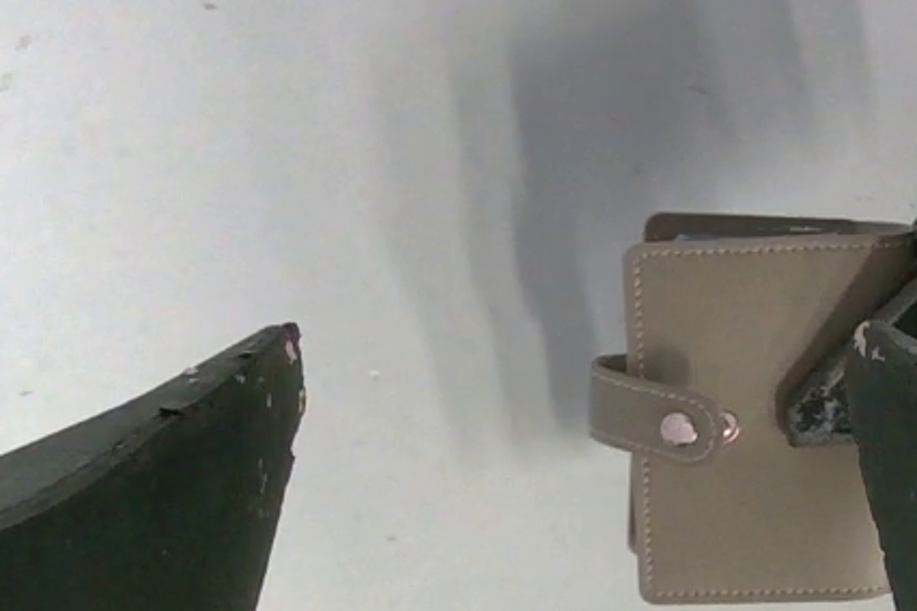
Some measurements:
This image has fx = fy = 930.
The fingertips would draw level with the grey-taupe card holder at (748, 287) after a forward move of 6.7 cm.
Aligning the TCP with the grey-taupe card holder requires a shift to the right.
